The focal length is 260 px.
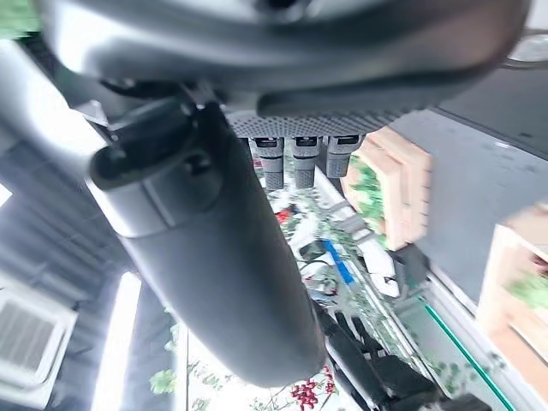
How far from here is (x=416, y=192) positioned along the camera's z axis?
2.413 ft

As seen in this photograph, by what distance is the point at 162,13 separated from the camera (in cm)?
4.2

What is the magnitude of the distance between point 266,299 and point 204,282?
0.067ft

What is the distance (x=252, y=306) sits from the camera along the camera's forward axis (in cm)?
7.8

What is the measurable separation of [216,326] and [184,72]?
68mm

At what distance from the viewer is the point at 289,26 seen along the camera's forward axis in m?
0.043

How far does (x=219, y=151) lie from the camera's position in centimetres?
6.0

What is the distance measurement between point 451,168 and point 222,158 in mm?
742

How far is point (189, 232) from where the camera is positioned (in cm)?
6.3

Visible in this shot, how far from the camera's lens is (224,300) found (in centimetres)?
7.5

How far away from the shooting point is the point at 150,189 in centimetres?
5.5

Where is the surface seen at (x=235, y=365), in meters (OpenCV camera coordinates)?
(-0.013, 0.053, 0.090)

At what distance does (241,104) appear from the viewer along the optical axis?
0.060 metres

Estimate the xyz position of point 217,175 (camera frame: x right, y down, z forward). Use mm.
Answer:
(-13, -8, 60)

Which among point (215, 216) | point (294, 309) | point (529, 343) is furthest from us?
point (529, 343)

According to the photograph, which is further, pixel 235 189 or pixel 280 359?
pixel 280 359

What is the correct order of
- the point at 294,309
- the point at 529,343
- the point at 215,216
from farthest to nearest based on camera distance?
the point at 529,343 → the point at 294,309 → the point at 215,216

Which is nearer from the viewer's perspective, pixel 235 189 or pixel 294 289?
pixel 235 189

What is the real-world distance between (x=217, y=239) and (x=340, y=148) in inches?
4.27

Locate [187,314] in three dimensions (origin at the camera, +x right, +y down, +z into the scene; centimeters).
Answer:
(-2.5, 3.0, 7.6)

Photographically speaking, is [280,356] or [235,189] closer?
[235,189]

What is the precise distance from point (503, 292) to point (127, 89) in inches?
25.71

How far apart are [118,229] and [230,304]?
3.6cm
